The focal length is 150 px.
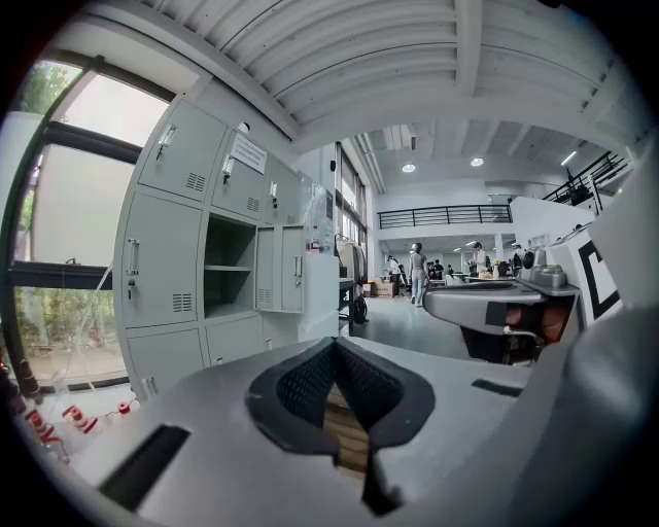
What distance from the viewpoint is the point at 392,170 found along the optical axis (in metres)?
5.688

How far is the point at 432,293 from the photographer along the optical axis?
0.121 metres

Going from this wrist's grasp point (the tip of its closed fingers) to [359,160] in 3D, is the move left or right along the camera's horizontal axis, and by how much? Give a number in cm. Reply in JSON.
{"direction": "right", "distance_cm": 95.5}

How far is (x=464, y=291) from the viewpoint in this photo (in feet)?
0.343

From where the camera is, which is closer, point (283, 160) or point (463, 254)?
point (283, 160)

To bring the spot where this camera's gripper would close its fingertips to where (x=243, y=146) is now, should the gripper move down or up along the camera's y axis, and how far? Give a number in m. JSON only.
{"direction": "up", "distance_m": 0.637}

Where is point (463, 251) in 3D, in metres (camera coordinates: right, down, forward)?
(5.809, -0.459, 5.560)

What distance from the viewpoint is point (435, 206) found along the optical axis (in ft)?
18.210

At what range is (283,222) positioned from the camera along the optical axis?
909 mm

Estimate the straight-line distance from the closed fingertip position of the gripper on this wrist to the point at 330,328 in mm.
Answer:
1275

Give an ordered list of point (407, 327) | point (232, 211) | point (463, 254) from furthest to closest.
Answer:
point (463, 254), point (407, 327), point (232, 211)

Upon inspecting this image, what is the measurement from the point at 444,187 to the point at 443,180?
35.9 centimetres

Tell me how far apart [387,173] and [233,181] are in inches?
274.07

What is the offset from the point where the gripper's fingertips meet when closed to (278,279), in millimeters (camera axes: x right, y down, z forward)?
(-251, 28, 596)

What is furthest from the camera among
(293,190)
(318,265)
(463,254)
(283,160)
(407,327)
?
(463,254)

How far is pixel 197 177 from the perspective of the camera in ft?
1.468

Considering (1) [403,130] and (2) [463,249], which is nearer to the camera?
(1) [403,130]

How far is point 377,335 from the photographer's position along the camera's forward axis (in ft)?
6.590

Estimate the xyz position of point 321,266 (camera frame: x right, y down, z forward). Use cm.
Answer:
(-6.6, 3.0, 117.9)

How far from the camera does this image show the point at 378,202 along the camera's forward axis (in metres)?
6.523

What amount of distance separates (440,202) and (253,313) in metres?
7.389

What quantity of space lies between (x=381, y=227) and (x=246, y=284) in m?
6.468

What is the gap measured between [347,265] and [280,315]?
1875 millimetres

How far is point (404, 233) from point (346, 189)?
3.169m

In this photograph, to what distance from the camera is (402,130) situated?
11.978ft

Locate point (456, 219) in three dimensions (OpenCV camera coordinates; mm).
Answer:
(5123, -1729, 5196)

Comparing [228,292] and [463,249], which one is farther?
[463,249]
